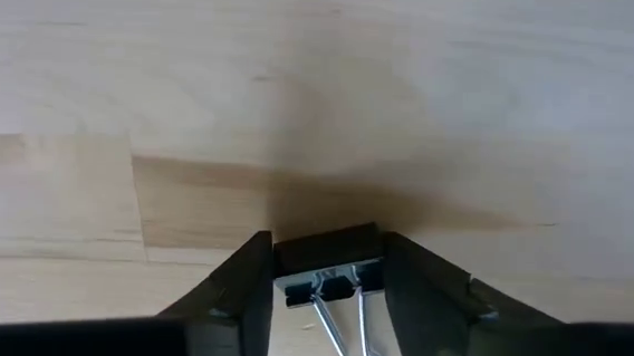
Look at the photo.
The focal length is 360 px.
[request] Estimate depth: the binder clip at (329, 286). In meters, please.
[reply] 0.106m
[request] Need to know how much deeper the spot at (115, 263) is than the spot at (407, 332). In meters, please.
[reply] 0.033m
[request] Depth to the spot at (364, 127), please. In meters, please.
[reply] 0.102m
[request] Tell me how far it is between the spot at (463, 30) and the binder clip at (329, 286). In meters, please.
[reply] 0.078m
